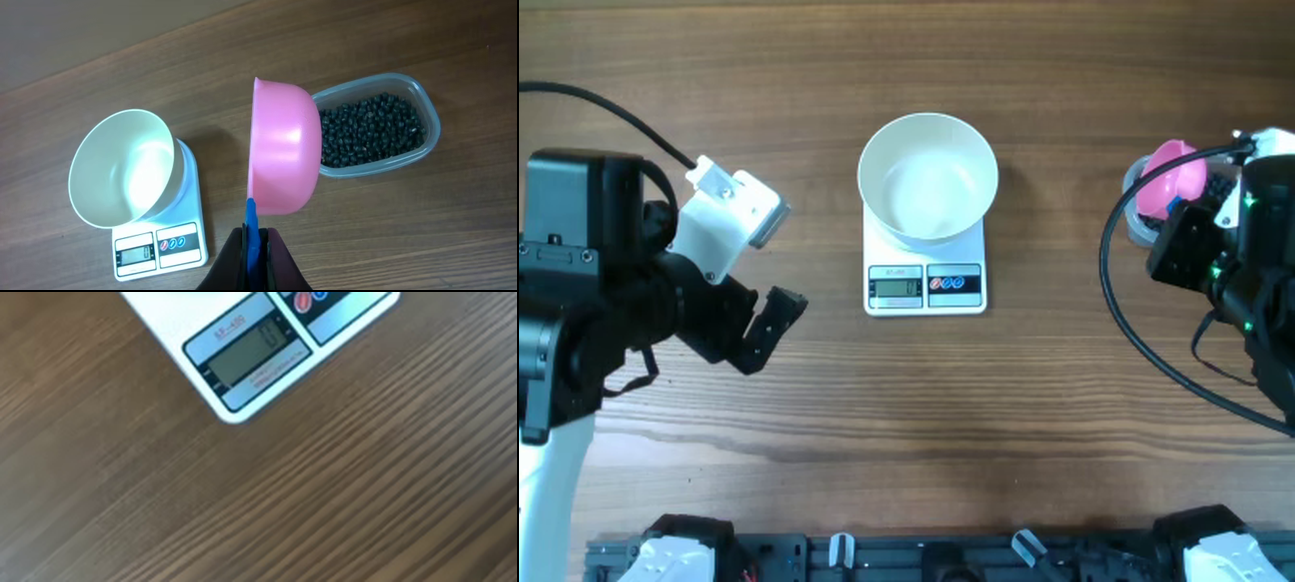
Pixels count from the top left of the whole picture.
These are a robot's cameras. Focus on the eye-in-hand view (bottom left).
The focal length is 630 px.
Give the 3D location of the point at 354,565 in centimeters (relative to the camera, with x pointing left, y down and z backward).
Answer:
(-6.1, 8.2, -40.6)

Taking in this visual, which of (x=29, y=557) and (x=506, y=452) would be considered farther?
(x=506, y=452)

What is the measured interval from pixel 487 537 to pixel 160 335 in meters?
0.250

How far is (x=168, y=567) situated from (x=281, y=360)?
5.92 inches

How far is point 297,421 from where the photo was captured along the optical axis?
1.364 ft

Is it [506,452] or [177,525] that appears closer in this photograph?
[177,525]

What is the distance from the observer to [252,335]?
40.0 centimetres

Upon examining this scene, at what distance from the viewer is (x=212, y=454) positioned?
40.6 cm

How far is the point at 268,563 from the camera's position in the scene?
401mm

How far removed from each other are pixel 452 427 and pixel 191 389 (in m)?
0.177

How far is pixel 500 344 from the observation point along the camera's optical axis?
1.440 ft

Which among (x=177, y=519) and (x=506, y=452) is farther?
(x=506, y=452)

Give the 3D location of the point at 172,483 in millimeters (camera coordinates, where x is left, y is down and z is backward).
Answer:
(56, 30, -401)

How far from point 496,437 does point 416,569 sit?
0.105 metres

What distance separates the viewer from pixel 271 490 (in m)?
0.407

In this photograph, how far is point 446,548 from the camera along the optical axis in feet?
1.361

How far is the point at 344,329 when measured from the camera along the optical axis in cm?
41.1
